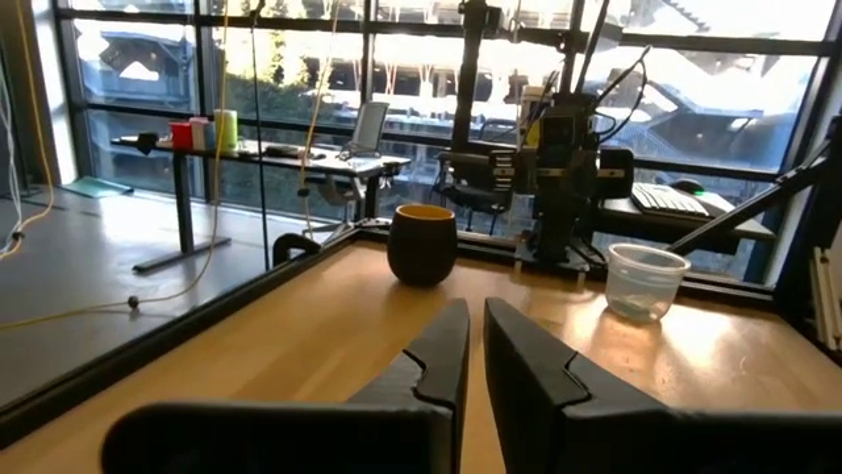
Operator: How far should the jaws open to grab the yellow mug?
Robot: The width of the yellow mug is 101 mm.
